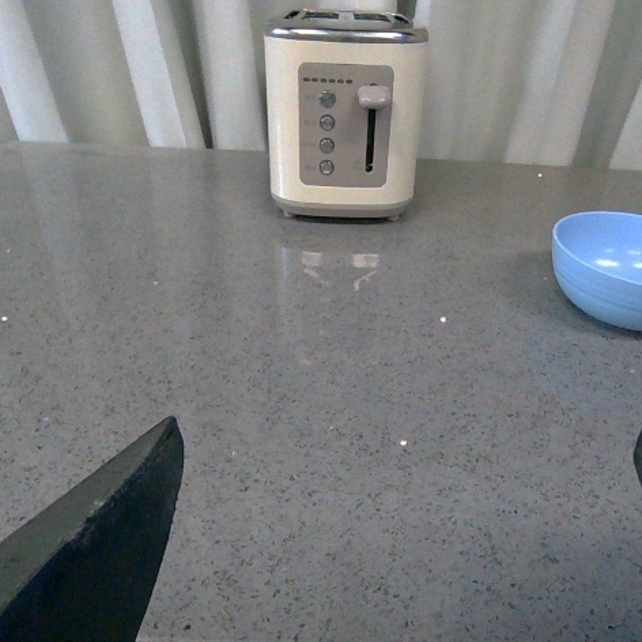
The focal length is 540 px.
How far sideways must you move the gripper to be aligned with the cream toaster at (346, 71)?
left by 1.4cm
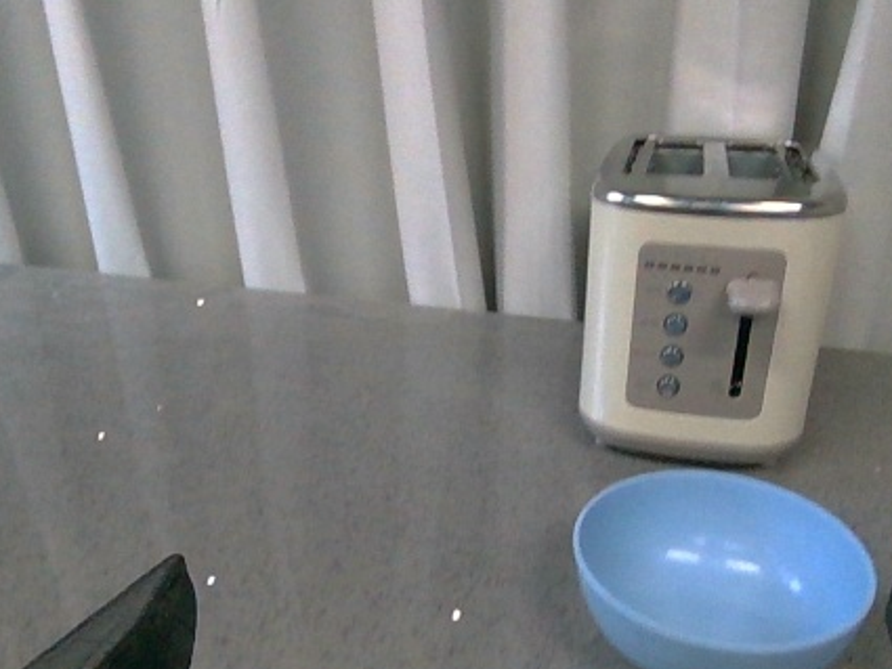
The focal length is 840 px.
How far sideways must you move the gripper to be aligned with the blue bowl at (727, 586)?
right by 13.0cm
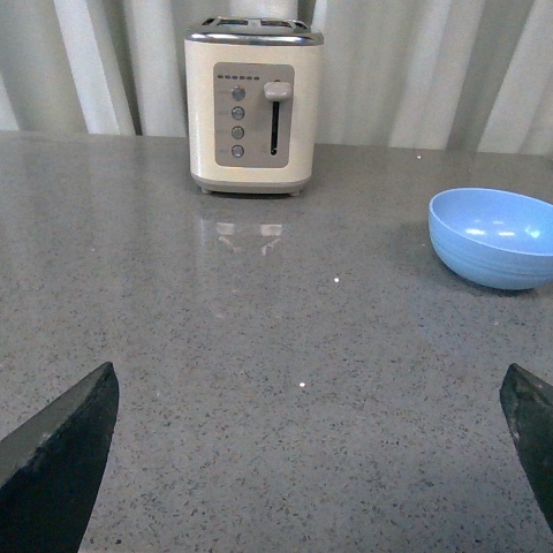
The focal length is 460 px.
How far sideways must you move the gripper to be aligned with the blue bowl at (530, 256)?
right by 19.8cm
